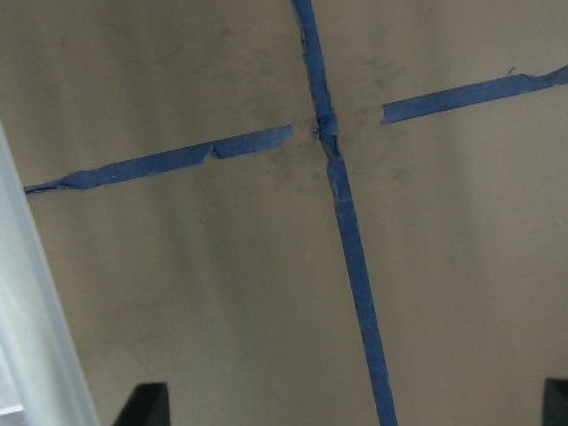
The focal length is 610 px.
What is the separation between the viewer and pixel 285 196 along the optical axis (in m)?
0.31

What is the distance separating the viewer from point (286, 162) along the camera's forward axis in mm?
308

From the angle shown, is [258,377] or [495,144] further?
[258,377]

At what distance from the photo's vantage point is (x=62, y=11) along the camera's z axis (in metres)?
0.29

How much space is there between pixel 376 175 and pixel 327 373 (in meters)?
0.12

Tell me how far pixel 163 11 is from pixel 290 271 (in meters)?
0.15

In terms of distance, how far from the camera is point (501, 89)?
299 millimetres

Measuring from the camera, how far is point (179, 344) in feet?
1.11

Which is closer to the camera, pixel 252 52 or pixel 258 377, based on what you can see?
pixel 252 52

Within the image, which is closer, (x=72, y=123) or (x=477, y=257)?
(x=72, y=123)

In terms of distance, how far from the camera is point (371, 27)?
0.949 ft

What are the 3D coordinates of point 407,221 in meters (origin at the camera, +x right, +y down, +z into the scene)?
(0.064, 0.004, 0.319)

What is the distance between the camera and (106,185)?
12.24 inches

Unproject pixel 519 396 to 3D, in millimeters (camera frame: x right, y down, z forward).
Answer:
(134, 104, 351)

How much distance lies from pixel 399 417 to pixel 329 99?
18.5cm

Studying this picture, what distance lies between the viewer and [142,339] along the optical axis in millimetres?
336

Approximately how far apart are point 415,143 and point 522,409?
0.17 metres

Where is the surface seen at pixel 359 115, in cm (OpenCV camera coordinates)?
(3.8, -4.9, 30.2)

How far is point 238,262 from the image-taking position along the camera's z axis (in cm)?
32.4

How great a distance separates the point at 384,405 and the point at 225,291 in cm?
11.2

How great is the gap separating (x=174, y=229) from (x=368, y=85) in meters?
0.12
